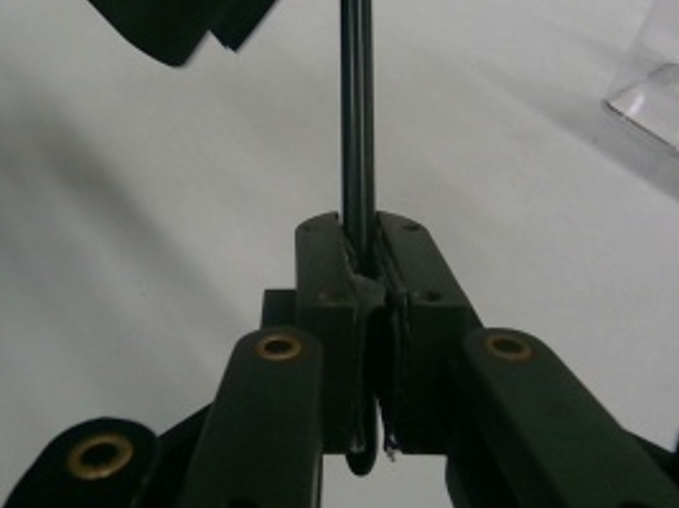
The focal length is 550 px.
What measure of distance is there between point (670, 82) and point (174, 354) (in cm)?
23.4

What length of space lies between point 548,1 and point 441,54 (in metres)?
0.086

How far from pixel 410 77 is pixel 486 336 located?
0.232 meters

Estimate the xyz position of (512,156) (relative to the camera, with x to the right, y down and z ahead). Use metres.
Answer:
(0.078, -0.044, 0.254)

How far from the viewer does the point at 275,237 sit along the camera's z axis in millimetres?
223

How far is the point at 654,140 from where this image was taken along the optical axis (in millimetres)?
262

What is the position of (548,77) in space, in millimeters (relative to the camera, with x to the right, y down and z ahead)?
(106, -91, 286)

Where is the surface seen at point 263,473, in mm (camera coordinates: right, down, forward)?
(-7, 20, 51)

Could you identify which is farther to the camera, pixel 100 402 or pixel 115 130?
pixel 115 130

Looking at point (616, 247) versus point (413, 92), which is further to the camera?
point (413, 92)

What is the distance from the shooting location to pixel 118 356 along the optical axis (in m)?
0.192

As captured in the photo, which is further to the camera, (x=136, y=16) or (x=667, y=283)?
(x=667, y=283)

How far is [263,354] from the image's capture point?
6.9 cm

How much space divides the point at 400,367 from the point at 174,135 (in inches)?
8.20

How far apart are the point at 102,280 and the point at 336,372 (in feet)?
0.526

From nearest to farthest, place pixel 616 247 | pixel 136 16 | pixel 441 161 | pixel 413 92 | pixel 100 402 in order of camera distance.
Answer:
pixel 136 16 < pixel 100 402 < pixel 616 247 < pixel 441 161 < pixel 413 92

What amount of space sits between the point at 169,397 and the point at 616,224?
0.615ft

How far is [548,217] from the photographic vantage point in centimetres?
23.4

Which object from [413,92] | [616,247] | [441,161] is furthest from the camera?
[413,92]

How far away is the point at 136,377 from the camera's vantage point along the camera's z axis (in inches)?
7.39

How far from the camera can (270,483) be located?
0.050m

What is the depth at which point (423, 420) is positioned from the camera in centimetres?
7.8

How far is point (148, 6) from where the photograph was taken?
0.097 metres
